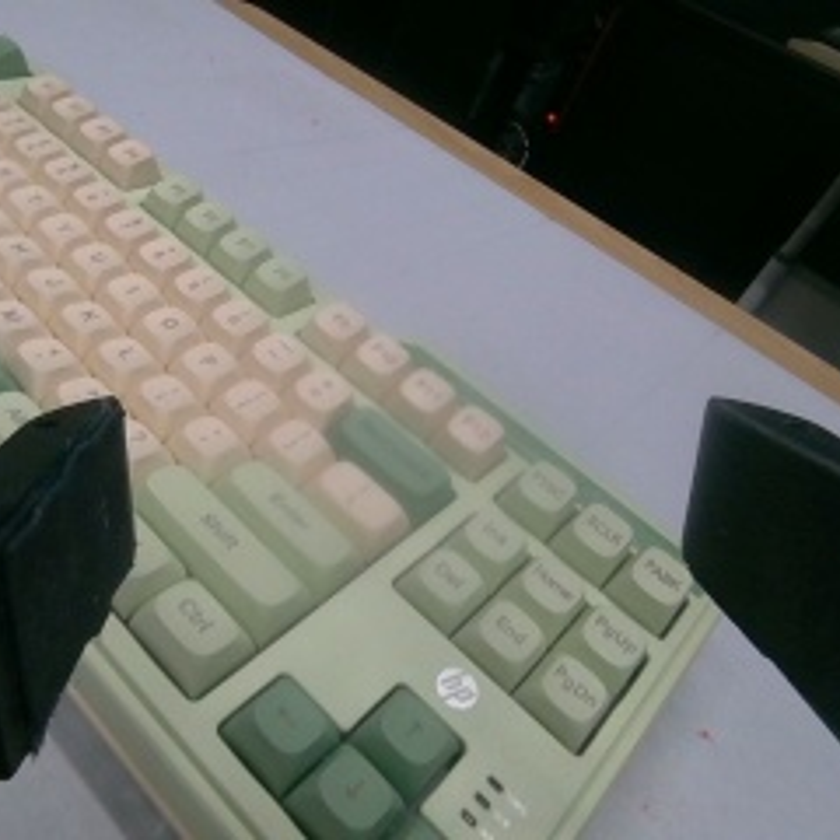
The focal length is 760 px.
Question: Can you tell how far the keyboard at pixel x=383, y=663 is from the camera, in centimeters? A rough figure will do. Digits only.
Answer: 17

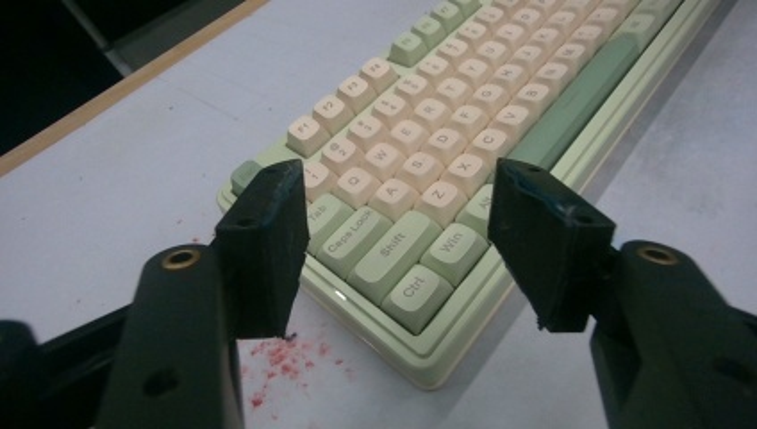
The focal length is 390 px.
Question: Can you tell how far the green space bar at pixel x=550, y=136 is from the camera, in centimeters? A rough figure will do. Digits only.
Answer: 17

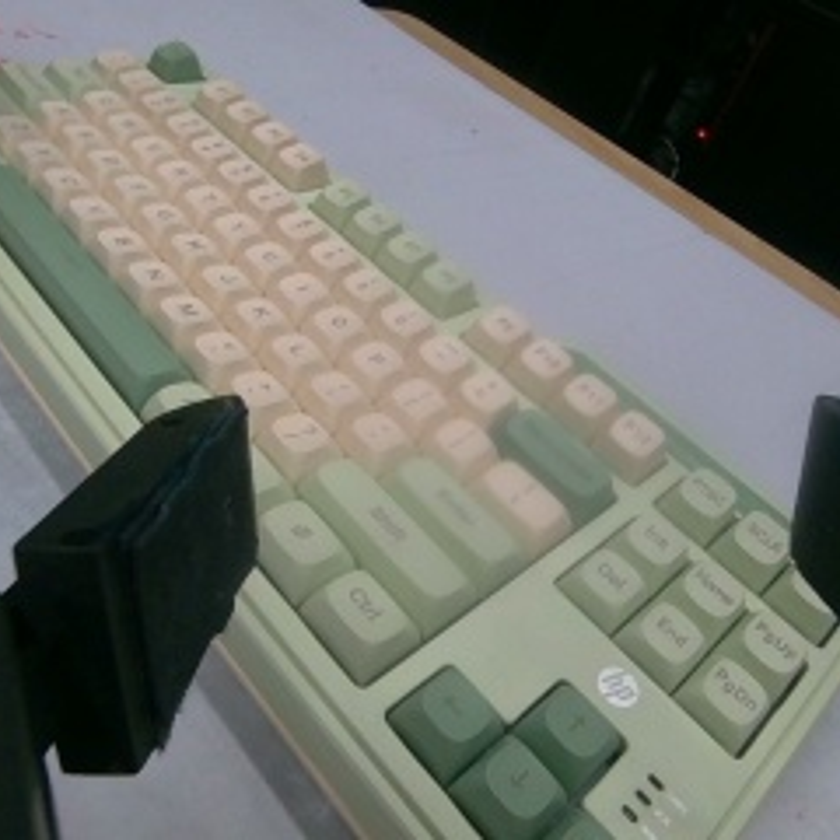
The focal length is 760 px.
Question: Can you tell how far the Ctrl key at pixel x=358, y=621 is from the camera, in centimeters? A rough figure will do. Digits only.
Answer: 16

